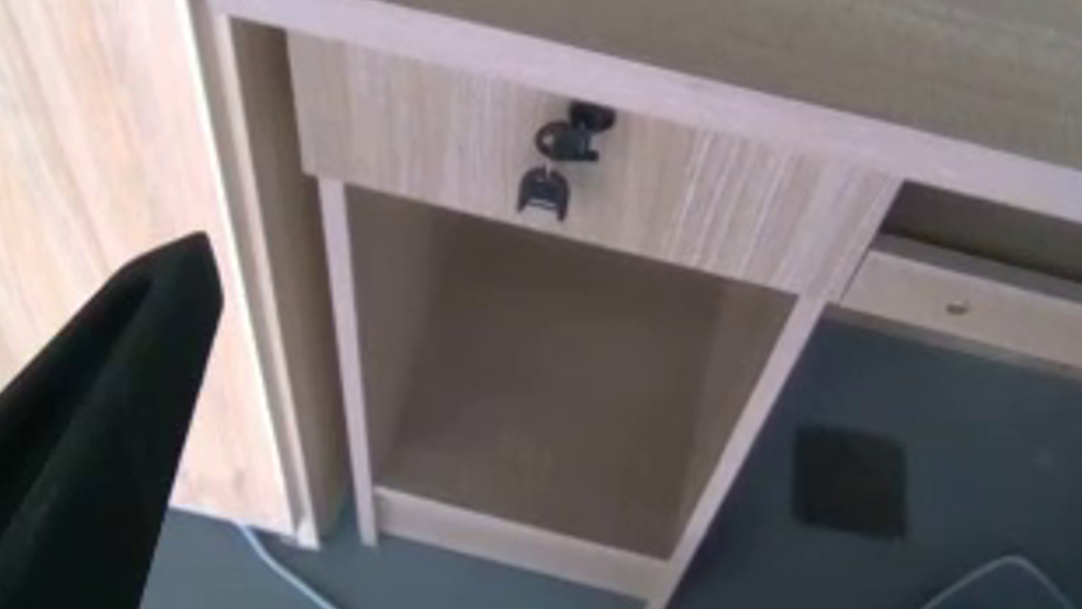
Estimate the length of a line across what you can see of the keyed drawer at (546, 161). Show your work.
Actual size ≈ 28.8 cm
Edges: (298, 102), (870, 239)
Size in the image = √((870 - 298)² + (239 - 102)²) = 588 px
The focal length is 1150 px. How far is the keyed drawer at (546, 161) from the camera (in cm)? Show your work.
Distance from the camera = focal length × actual size / size in the image = 1150 × 28.8 / 588 = 56.3 cm
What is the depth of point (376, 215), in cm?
72.9
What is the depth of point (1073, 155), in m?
0.480
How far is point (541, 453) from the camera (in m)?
1.030
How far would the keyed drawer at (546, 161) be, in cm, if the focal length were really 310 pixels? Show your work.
Distance from the camera = focal length × actual size / size in the image = 310 × 28.8 / 588 = 15.2 cm
